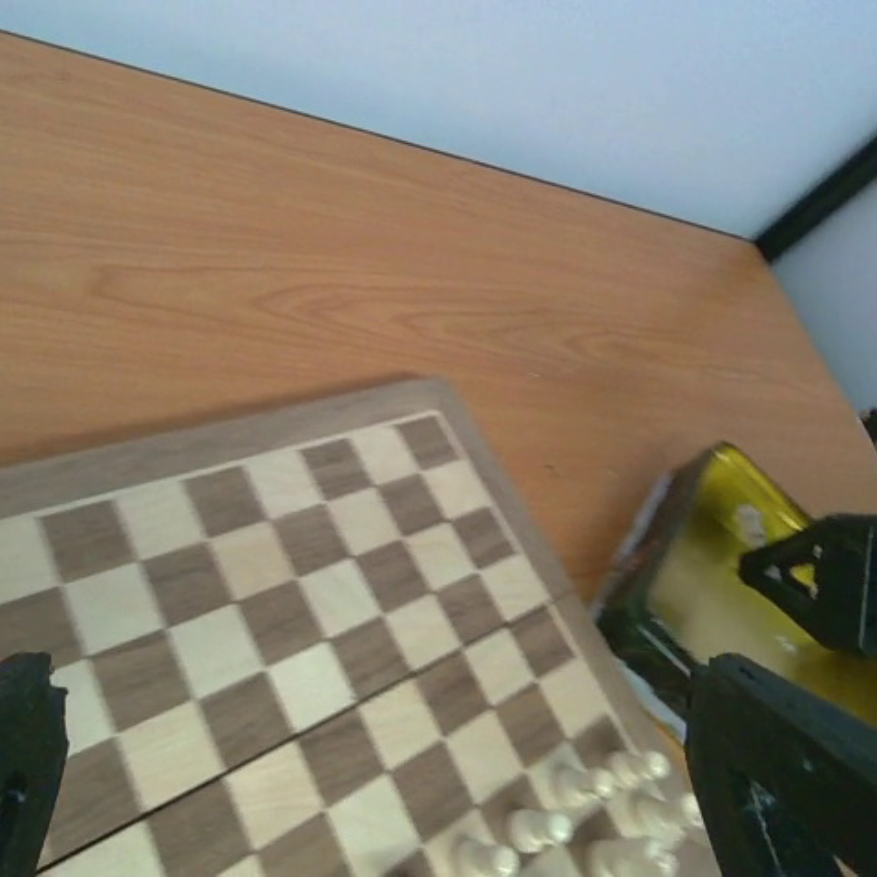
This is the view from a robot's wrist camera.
Input: Along the line the hand is pointing, how far ahead of the fingertips does the board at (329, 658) lie? Measure in m.
Output: About 0.163 m.
Input: Which direction, left or right, aligns the end effector with the board?
Output: Left.
